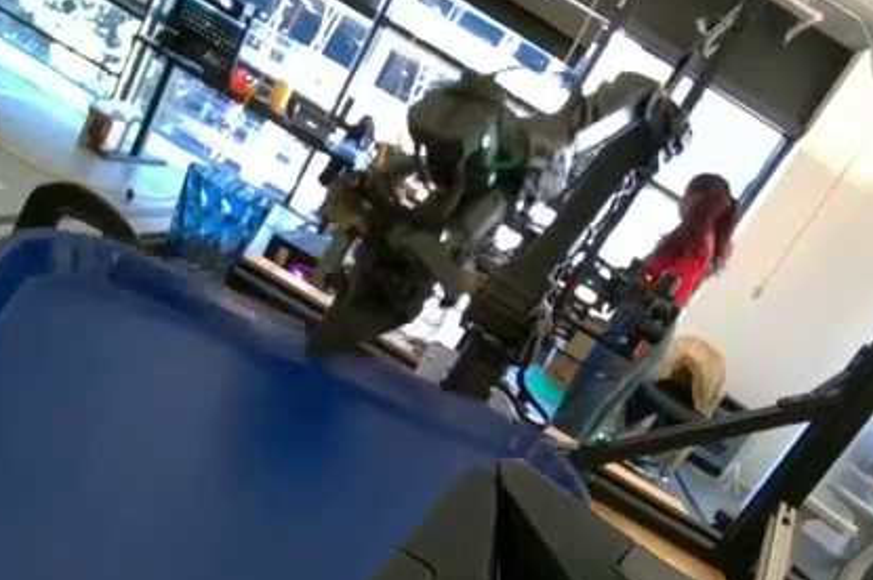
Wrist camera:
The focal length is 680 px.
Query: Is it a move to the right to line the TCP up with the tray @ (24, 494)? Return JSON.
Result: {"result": false}
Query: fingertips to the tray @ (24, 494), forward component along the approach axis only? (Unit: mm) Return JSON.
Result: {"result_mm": 188}
